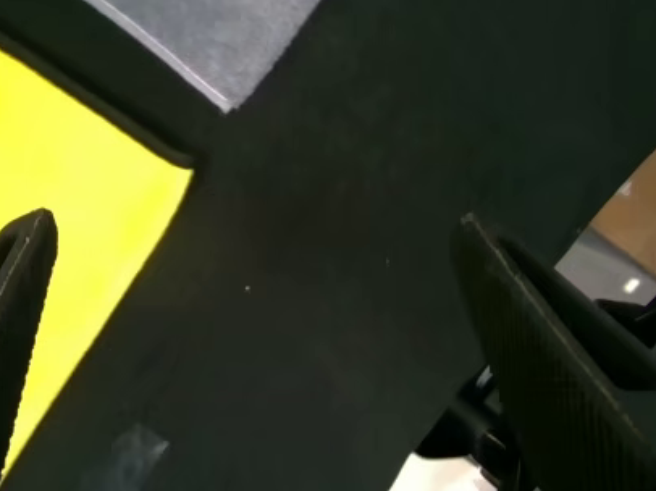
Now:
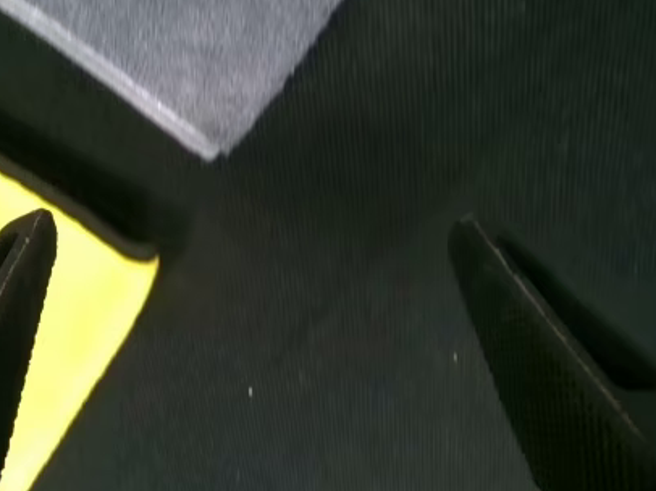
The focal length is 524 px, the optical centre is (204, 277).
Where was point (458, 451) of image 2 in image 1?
[391, 320]
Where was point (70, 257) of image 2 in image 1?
[133, 170]
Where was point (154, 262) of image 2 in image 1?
[190, 170]
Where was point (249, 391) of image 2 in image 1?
[246, 281]
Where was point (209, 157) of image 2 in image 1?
[225, 110]
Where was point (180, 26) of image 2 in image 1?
[213, 30]
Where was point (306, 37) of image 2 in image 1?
[283, 41]
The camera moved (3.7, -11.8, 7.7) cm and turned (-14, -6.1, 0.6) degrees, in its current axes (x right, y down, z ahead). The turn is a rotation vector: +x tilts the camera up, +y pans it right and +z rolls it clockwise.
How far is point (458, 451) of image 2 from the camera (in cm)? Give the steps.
Match in image 1: (391, 320)
Lens distortion: small
With the camera's turn undone = (391, 320) rotated by (14, 6.1, -0.6) degrees = (459, 188)
Shift in y = 188 - 451 = -263 px
Pixels from centre = 188 - 277 = -89 px
Depth = (focal length * move down - pixels from centre * move ahead) / shift = (524 * (-11.8) - (-89) * 7.7) / (-263) = (-6183.2 - (-685.3)) / (-263) = -5497.9 / (-263) = 20.9 cm
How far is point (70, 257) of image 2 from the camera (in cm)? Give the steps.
Match in image 1: (133, 170)
Lens distortion: small
With the camera's turn undone = (133, 170) rotated by (14, 6.1, -0.6) degrees = (184, 29)
Shift in y = 29 - 257 = -228 px
Pixels from centre = 29 - 277 = -248 px
Depth = (focal length * move down - pixels from centre * move ahead) / shift = (524 * (-11.8) - (-248) * 7.7) / (-228) = (-6183.2 - (-1909.6)) / (-228) = -4273.6 / (-228) = 18.7 cm
